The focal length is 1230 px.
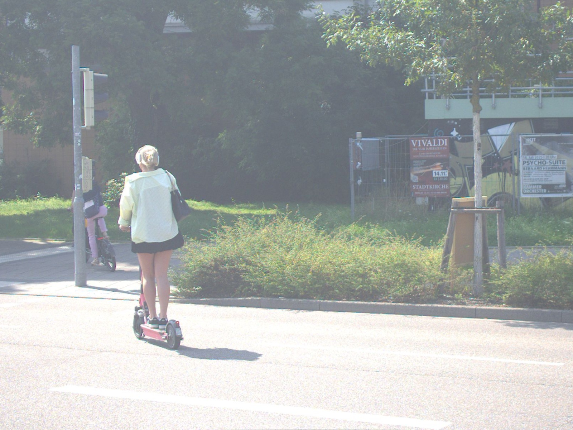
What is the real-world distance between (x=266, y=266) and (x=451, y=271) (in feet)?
7.96

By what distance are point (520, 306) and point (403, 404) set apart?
5.88 metres

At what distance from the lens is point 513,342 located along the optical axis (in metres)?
12.1

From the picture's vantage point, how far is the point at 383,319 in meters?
14.2

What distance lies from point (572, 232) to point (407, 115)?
1205 cm

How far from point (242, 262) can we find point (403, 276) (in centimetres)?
227

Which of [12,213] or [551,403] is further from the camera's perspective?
[12,213]

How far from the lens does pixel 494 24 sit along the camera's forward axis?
14.3m

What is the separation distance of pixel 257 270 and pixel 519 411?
7.45 metres

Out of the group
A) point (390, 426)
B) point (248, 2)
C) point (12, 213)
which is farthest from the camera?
point (12, 213)

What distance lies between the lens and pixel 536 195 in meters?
23.7

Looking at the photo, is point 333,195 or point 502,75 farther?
point 333,195

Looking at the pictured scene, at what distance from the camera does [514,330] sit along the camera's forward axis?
13.2 metres

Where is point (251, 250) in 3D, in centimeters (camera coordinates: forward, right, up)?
(1610, -46, -46)

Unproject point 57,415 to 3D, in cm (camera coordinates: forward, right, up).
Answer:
(828, -154, -134)

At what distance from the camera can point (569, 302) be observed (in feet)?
45.8

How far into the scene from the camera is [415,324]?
1379 centimetres

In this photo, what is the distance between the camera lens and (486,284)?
49.4ft

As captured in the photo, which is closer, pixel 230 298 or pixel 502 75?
pixel 502 75

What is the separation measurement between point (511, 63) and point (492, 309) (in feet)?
9.42

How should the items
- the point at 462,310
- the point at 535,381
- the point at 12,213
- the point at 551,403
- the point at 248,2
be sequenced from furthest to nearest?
the point at 12,213 → the point at 248,2 → the point at 462,310 → the point at 535,381 → the point at 551,403

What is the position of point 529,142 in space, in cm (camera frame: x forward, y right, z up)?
(2361, 469, 138)

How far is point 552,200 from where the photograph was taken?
24.4m
